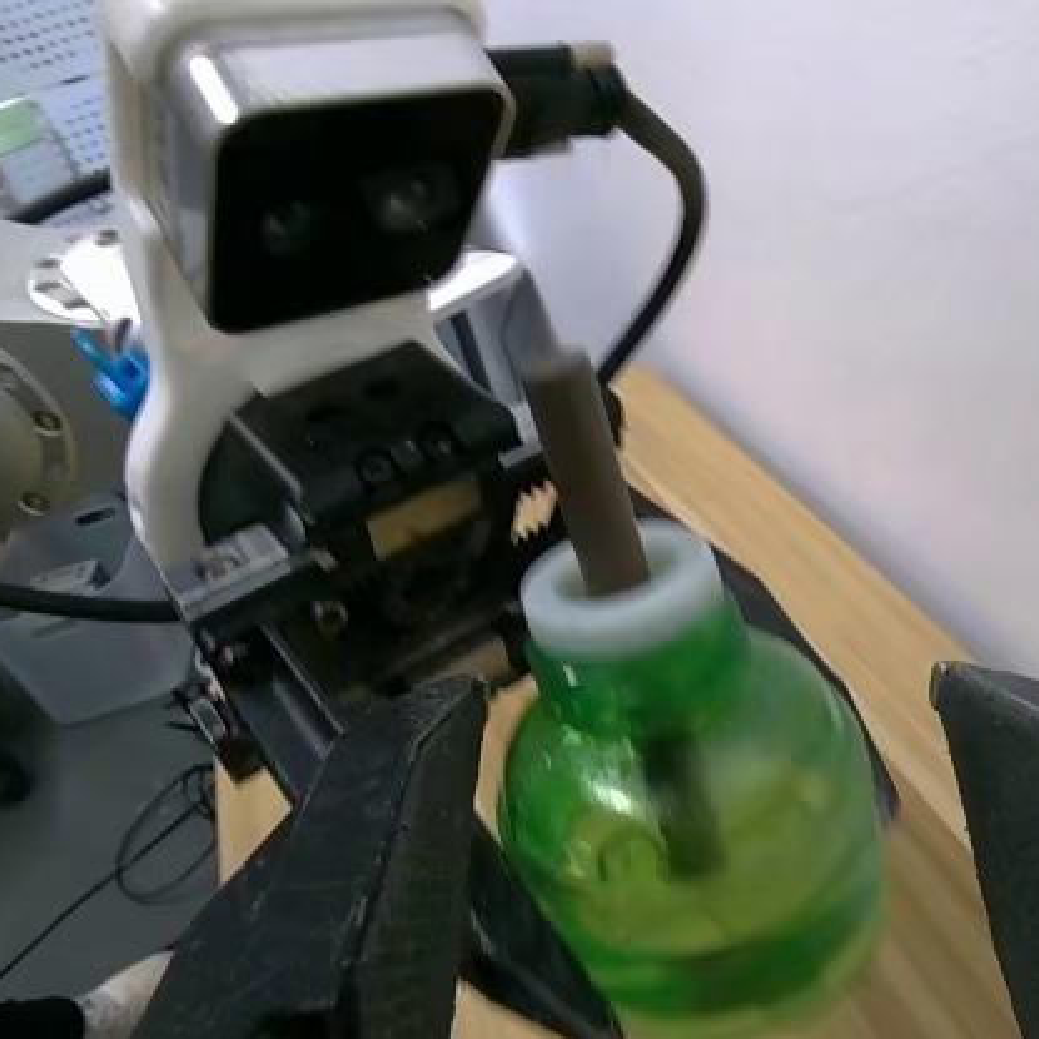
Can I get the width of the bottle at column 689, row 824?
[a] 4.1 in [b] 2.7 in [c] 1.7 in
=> c
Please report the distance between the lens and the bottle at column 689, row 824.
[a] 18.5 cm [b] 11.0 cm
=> b
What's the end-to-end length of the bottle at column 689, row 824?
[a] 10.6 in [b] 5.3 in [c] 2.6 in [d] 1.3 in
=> c
